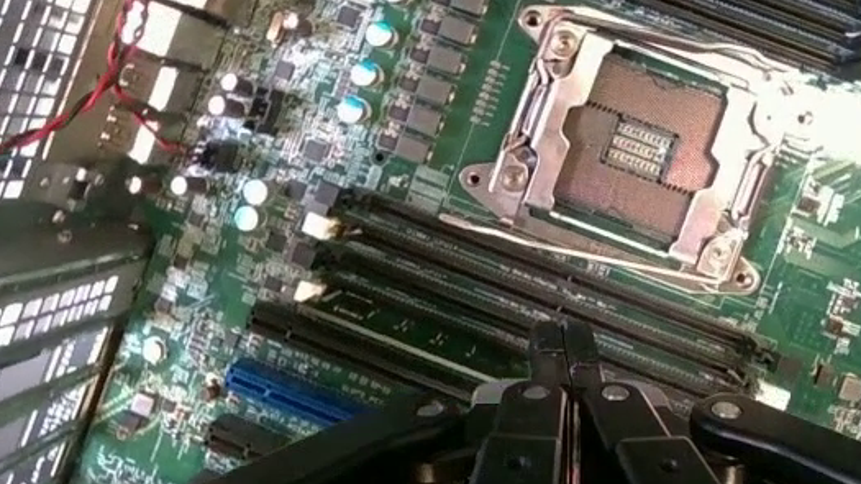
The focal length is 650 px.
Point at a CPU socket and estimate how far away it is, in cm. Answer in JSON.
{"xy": [643, 135], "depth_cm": 21.0}
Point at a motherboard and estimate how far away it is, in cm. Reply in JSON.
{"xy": [538, 76], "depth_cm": 21.0}
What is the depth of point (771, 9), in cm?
20.5
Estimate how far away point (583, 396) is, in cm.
11.5
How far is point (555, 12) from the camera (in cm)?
21.0
